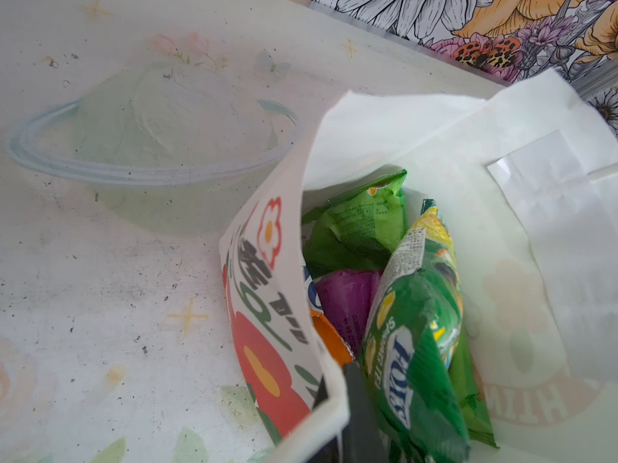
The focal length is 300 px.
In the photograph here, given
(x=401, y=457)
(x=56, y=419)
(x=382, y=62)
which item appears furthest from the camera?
(x=382, y=62)

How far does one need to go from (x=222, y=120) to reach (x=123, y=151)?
0.104 meters

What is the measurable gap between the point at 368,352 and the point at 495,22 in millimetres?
675

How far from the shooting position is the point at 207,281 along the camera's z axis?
31.3 centimetres

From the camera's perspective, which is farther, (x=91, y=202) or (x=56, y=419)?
(x=91, y=202)

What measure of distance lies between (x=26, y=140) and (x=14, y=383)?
0.615 ft

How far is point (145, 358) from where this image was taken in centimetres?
28.3

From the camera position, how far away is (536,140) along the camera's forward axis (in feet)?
0.467

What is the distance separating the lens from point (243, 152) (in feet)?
1.186

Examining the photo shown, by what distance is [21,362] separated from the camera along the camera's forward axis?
0.846 feet

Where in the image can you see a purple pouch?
(346, 298)

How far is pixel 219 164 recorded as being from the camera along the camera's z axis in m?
0.348

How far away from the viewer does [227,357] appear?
30.3 centimetres

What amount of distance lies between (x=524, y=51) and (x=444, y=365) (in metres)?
0.771

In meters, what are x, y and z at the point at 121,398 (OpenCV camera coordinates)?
(-0.149, 0.125, 0.271)

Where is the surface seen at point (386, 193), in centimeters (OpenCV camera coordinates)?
(4.9, -2.2, 18.2)

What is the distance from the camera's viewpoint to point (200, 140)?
1.138 feet

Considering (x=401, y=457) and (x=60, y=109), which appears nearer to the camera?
(x=401, y=457)
